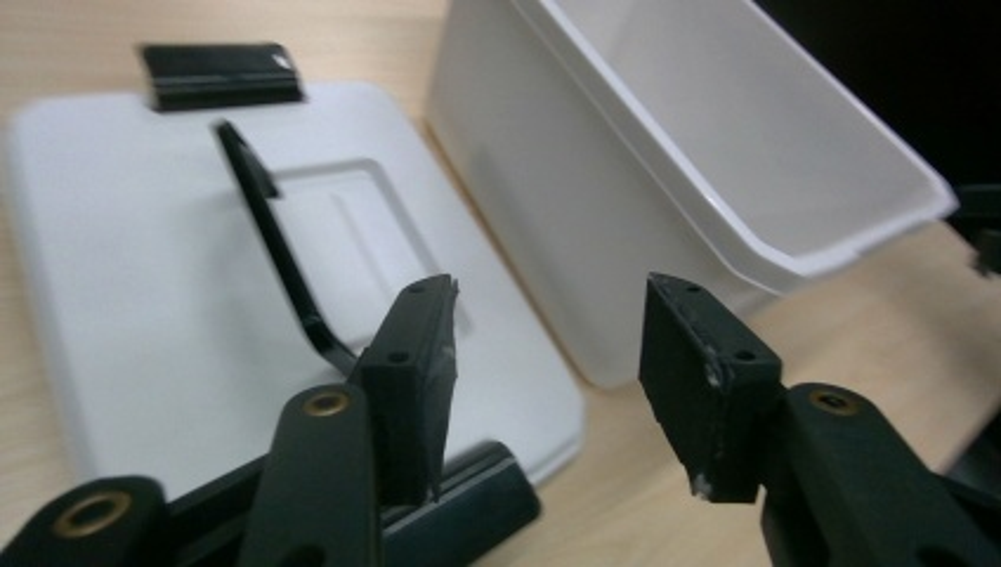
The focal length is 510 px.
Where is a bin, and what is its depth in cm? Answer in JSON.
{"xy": [555, 178], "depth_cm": 23.8}
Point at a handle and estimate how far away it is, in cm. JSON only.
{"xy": [265, 237], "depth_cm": 17.3}
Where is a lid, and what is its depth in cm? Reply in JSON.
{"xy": [107, 237], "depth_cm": 19.2}
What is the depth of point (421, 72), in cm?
36.2
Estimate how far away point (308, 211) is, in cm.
23.6
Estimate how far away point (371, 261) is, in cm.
23.5
